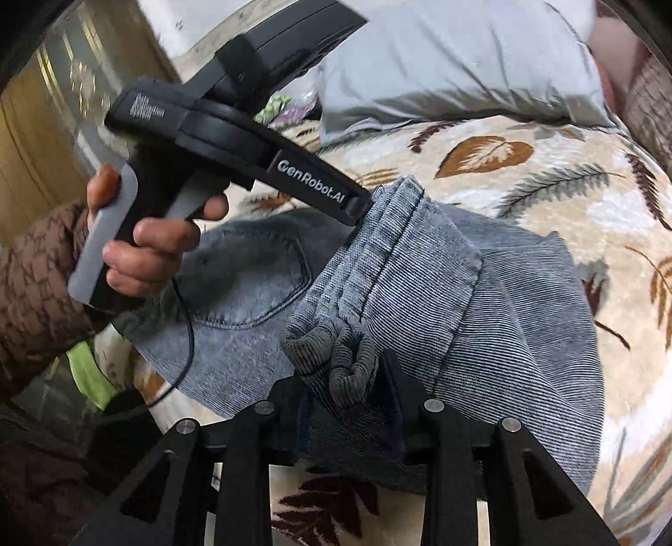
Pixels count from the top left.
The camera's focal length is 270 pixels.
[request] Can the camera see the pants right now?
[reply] yes
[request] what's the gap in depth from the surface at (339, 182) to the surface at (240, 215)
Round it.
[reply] 30 cm
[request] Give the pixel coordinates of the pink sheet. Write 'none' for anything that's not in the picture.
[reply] none
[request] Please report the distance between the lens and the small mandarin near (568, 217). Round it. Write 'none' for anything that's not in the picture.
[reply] none
